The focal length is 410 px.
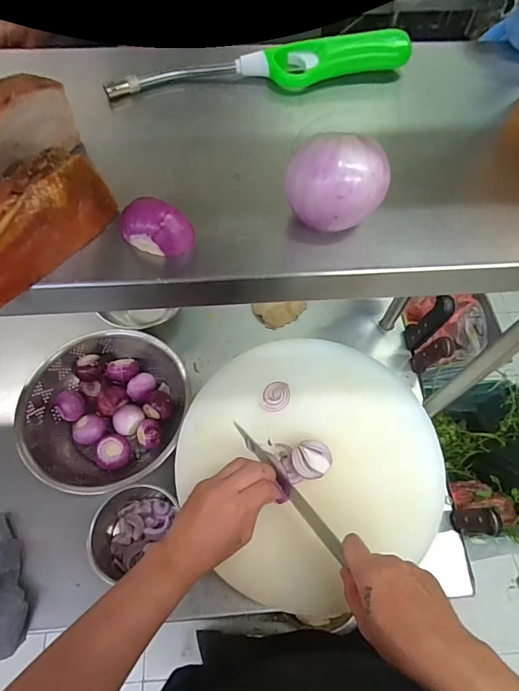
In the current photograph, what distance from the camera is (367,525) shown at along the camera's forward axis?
1.697ft

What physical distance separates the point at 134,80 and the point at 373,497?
0.518 m

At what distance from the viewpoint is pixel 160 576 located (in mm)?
419

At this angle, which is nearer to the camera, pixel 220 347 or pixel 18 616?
pixel 18 616

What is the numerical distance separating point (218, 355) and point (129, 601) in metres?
0.422

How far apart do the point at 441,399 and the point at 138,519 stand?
47.3 centimetres

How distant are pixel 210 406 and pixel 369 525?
0.266 metres

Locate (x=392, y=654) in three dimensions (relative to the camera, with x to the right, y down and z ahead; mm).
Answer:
(120, 278, 368)

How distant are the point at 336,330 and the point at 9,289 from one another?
62.6cm

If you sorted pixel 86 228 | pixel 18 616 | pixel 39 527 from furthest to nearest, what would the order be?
pixel 39 527
pixel 18 616
pixel 86 228

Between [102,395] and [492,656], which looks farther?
[102,395]

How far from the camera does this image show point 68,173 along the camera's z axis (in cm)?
23.3

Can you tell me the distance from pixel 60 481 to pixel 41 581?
0.473ft

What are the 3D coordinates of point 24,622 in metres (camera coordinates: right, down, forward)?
(-0.315, 0.372, 0.549)

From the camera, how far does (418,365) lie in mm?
727

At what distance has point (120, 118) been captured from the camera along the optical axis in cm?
33.3

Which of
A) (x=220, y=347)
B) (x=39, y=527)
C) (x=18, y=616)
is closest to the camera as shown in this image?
(x=18, y=616)

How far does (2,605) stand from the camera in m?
0.530

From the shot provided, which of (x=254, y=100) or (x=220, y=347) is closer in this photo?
(x=254, y=100)

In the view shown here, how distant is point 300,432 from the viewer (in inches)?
22.76

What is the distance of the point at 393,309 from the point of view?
74.2 cm

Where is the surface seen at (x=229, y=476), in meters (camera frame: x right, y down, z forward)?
(-0.034, 0.151, 0.472)

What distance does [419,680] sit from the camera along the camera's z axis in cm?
35.0
